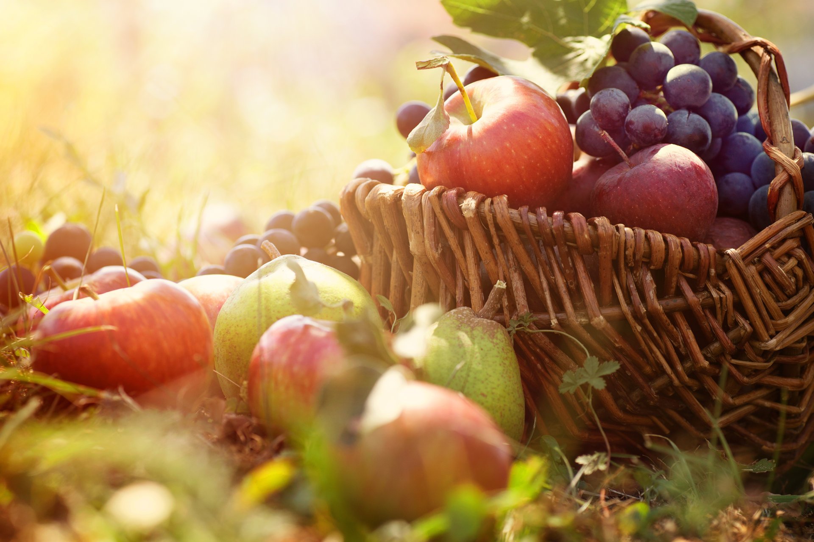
what is distance of the apple stem seen at (462, 91) to the camera
About 32.4 cm.

If you measured the apple stem seen at (462, 91) with a tape, what would you get along its longest side?
It comes to about 3.0 cm.

Which is the more faraway one, the green pear seen at (277, 305) or the grape bunch seen at (299, 238)?
The grape bunch is more distant.

How much does the green grape leaf seen at (430, 120) measure along its longest side?
About 4.3 cm, I think.

Report the depth value at the green grape leaf seen at (430, 120).
Its depth is about 30.4 cm.

